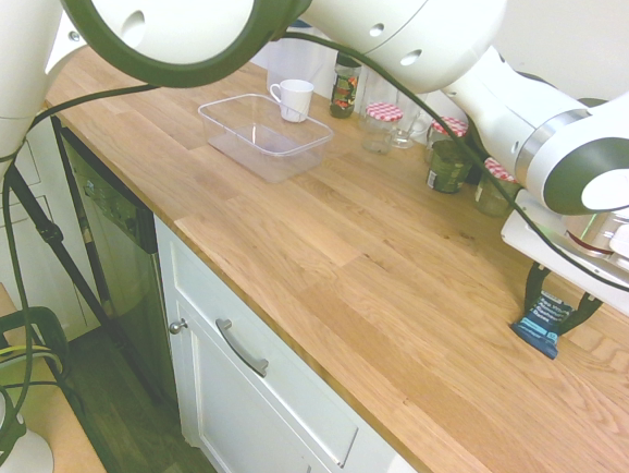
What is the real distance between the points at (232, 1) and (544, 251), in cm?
51.8
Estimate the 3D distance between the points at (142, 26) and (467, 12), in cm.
19.3
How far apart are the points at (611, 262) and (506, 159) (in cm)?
18.0
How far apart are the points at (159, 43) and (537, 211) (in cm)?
50.9
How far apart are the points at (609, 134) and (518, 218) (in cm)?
20.6
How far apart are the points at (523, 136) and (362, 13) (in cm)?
24.9
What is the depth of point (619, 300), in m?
0.484
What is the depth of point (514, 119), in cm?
43.3
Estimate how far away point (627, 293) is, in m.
0.475
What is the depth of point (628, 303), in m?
0.477
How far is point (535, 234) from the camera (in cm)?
54.4
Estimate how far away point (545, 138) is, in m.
0.394
